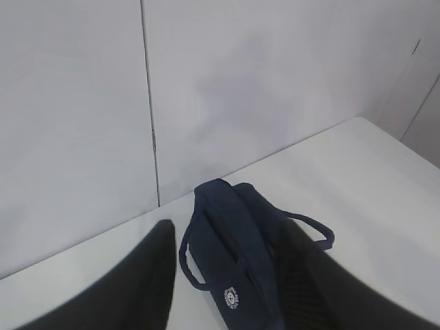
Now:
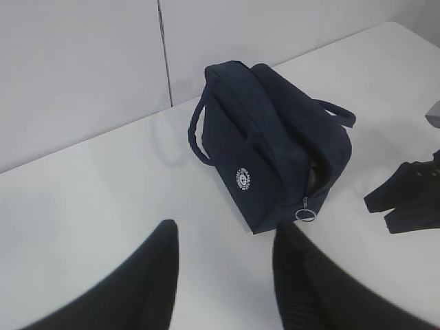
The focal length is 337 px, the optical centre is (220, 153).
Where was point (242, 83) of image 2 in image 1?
[230, 209]
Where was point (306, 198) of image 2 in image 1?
hidden
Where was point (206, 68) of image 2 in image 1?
[195, 189]
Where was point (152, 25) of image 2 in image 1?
[145, 145]
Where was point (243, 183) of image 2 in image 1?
[231, 301]
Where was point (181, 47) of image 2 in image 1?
[170, 158]
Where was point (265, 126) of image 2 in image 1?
[253, 255]
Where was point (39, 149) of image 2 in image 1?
[24, 260]
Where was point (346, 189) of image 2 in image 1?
hidden
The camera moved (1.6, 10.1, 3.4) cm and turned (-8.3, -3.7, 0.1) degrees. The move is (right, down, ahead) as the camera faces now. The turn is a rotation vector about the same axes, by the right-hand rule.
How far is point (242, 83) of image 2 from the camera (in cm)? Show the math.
Same point in image 1: (230, 209)
Lens distortion: small
Corrected for the turn = (230, 209) rotated by (8.3, 3.7, -0.1) degrees = (252, 160)
Parallax in y = 160 - 83 = 77 px
Pixels from centre = 160 - 153 = 7 px
Depth = (focal length * move down - pixels from centre * move ahead) / parallax = (337 * 10.1 - 7 * 3.4) / 77 = (3403.7 - 23.8) / 77 = 3379.9 / 77 = 43.9 cm
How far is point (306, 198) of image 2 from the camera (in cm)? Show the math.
Same point in image 1: hidden, so can't triangulate
Depth by eye: about 46.7 cm
